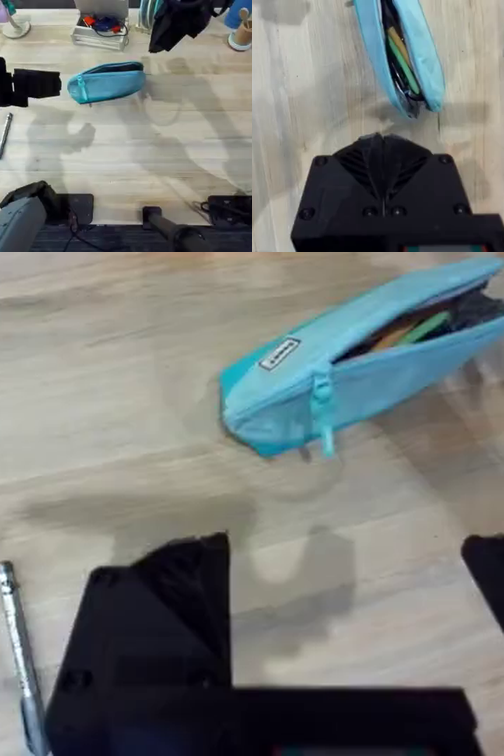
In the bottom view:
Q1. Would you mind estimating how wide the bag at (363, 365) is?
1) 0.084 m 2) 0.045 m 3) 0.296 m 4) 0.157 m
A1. 1

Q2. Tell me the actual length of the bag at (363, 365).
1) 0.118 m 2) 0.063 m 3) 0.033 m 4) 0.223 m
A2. 4

